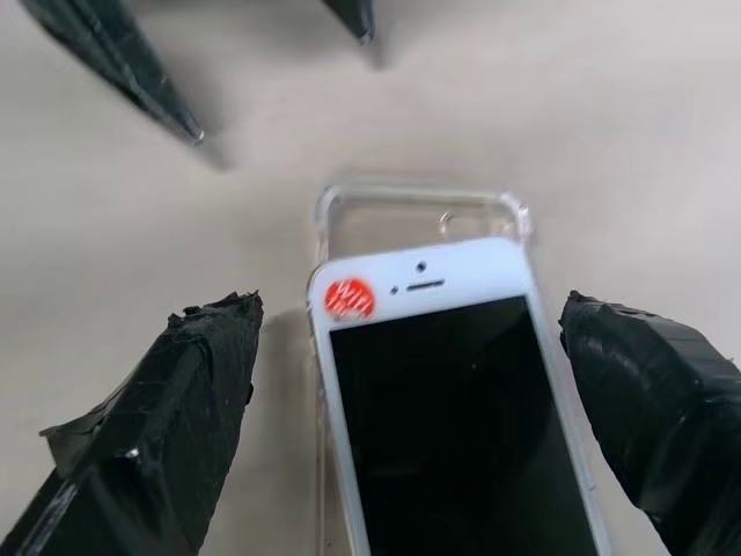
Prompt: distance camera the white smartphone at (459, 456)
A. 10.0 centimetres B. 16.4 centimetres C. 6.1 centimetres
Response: A

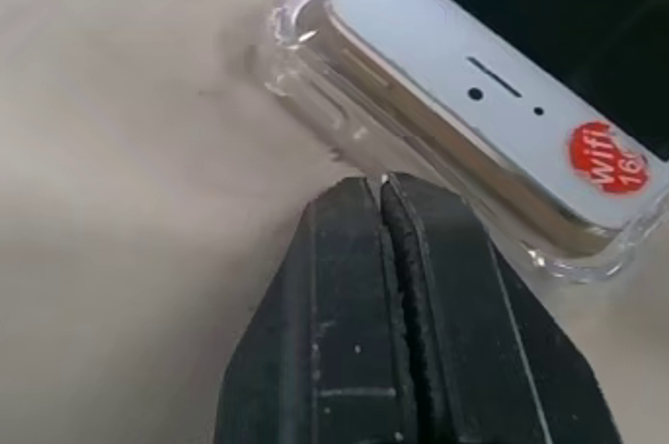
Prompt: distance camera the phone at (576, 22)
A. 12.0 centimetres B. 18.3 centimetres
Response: A

